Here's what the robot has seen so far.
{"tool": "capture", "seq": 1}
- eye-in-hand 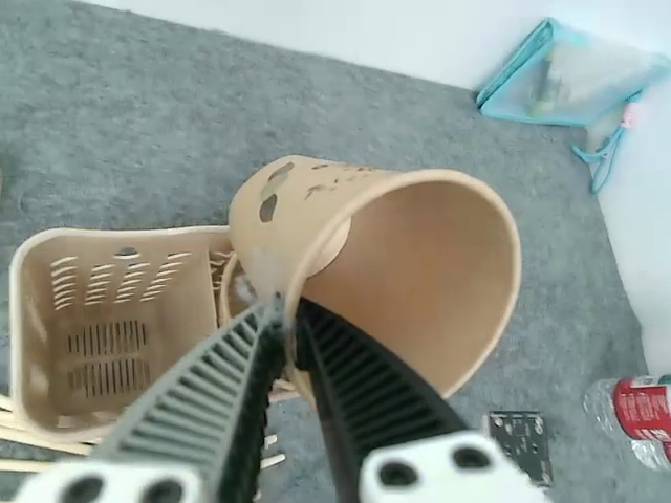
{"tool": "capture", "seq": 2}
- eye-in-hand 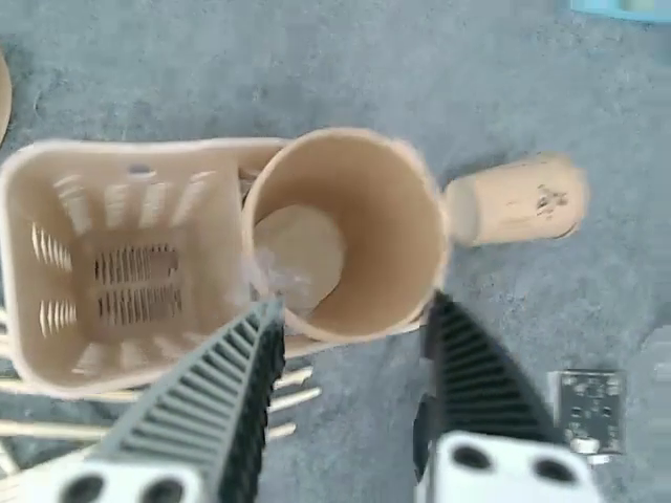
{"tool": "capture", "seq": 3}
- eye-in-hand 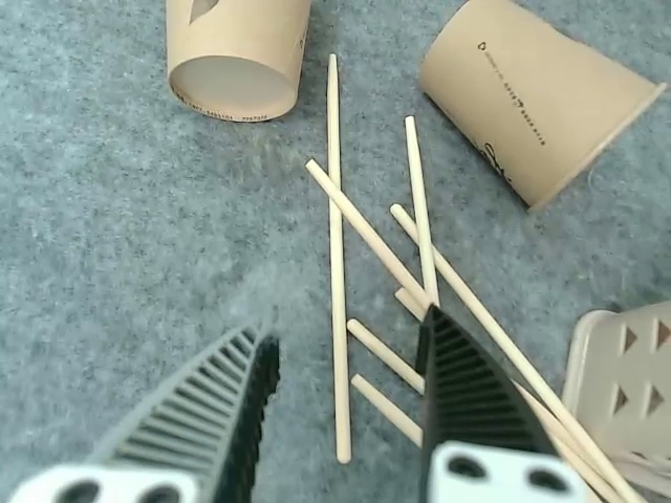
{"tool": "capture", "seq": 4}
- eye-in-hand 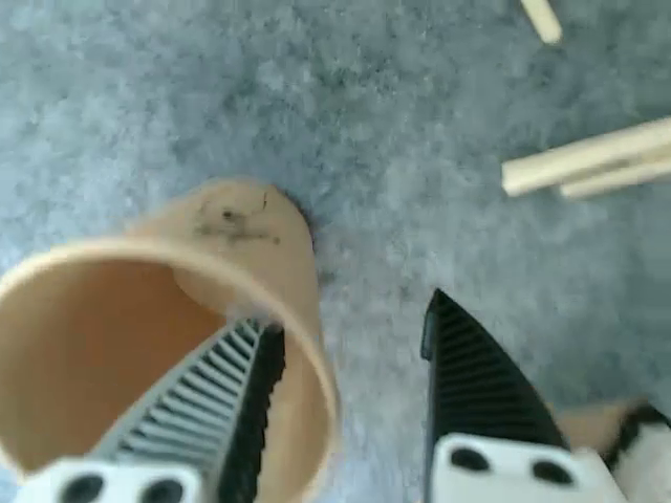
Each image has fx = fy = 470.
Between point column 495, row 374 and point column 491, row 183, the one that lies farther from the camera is point column 491, row 183.
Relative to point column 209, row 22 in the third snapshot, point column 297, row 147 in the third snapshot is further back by 46 millimeters.
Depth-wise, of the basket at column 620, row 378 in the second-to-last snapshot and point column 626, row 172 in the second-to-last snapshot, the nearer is the basket at column 620, row 378 in the second-to-last snapshot.
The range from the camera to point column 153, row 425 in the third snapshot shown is 87 millimeters.
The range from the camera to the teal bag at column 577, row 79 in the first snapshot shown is 595 millimeters.
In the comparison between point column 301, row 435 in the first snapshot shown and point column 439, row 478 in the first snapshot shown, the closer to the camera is point column 439, row 478 in the first snapshot shown.
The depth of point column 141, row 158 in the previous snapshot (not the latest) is 209 millimeters.
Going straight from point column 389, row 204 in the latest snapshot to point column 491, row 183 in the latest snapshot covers 38 millimeters.
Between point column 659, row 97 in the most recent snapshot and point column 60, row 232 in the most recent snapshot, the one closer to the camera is point column 659, row 97 in the most recent snapshot.
